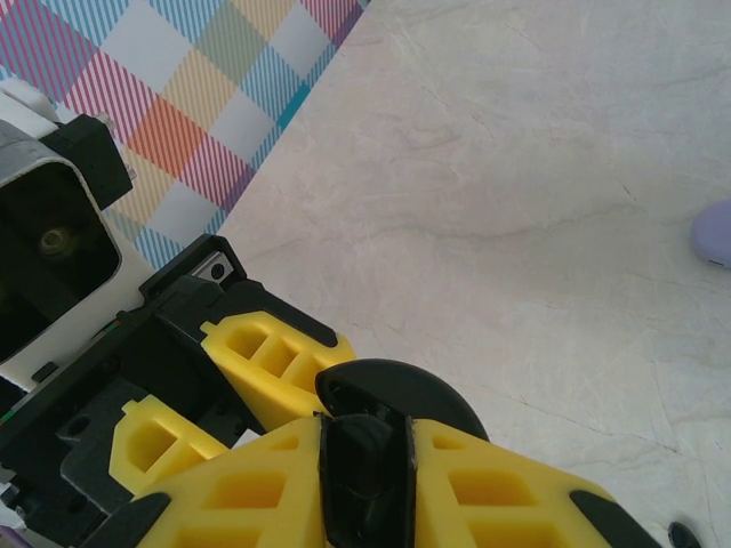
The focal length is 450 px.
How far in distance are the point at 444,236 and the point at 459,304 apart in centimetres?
7.7

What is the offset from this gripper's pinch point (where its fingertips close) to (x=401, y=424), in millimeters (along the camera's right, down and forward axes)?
(7, -3, 4)

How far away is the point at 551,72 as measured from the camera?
462 millimetres

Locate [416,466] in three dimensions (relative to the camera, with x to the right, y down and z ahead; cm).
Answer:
(0.9, 3.0, 7.1)

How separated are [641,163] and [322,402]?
1.231ft

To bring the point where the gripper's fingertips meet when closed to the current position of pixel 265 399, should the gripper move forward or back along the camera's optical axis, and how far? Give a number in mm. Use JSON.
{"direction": "forward", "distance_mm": 30}

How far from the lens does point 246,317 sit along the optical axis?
0.133m

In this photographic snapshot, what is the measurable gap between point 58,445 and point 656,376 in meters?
0.340

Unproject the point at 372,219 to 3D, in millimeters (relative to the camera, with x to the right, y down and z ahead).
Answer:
(15, -65, 522)

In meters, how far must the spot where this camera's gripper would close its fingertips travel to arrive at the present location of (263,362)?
0.044

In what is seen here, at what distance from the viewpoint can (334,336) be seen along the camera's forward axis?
0.131 m

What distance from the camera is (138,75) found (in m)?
0.613

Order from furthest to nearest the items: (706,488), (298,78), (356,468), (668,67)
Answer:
(298,78) > (668,67) > (706,488) > (356,468)

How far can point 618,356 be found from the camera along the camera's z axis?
32.3cm

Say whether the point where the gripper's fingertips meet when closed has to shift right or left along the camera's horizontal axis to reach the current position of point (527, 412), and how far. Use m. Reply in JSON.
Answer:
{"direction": "right", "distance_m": 0.126}

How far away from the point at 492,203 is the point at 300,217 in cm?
26.5

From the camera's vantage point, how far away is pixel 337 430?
0.281ft

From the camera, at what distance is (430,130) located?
52.8 cm

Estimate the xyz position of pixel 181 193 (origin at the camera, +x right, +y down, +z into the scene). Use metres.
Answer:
(-0.284, -0.130, 0.709)

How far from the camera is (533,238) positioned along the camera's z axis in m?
0.398

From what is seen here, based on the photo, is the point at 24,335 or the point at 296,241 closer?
the point at 24,335

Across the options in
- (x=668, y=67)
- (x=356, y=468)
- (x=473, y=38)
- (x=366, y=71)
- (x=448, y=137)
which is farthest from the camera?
(x=366, y=71)

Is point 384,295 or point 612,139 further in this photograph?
point 384,295

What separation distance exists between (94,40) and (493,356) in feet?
2.012

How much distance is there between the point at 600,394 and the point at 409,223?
251mm

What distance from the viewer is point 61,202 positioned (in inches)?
3.85
